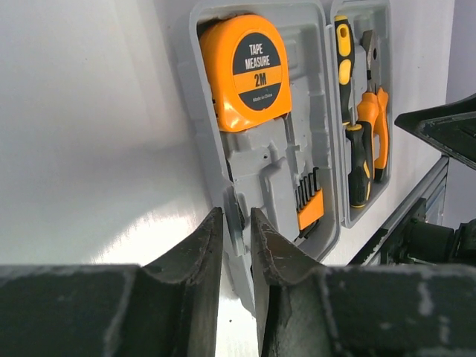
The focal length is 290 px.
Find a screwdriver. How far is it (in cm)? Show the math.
Location: (359, 176)
Endpoints: (344, 16), (361, 207)
Size in pixels = sqrt((361 - 344)**2 + (207 - 16)**2) = 192 px
Real size ~ 17.6 cm
Distance from the camera = focal length * real size / size in pixels = 290 * 17.6 / 192 = 26.6 cm
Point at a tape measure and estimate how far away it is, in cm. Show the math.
Location: (243, 50)
Endpoints: (235, 17), (260, 123)
Size in pixels = sqrt((260 - 235)**2 + (123 - 17)**2) = 109 px
Real size ~ 5.6 cm
Distance from the camera = focal length * real size / size in pixels = 290 * 5.6 / 109 = 14.9 cm
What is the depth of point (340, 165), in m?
0.252
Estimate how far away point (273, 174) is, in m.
0.195
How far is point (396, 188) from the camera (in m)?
0.442
